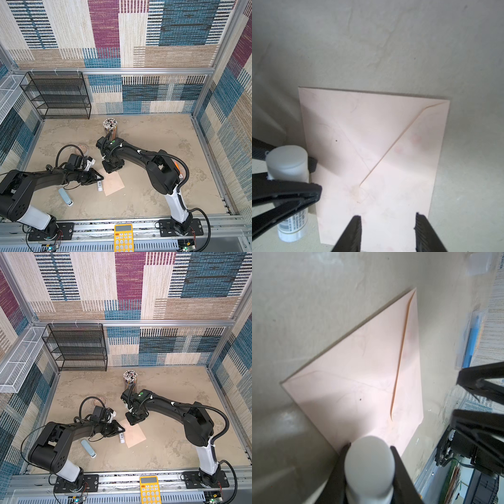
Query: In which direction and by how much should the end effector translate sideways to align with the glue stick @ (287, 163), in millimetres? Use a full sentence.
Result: To line the gripper up with the glue stick @ (287, 163), it needs to move 65 mm to the left.
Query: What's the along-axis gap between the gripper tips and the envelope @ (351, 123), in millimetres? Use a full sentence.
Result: The remaining forward travel before the fingers are even with the envelope @ (351, 123) is 51 mm.
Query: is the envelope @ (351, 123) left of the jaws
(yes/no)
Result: Yes.
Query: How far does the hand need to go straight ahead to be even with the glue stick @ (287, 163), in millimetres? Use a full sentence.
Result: The forward offset of the glue stick @ (287, 163) from the gripper's fingertips along the gripper's axis is 25 mm.
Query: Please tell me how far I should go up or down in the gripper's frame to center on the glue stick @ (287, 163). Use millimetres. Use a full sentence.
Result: Relative to where the jaws point in the wrist view, the glue stick @ (287, 163) is 25 mm up.
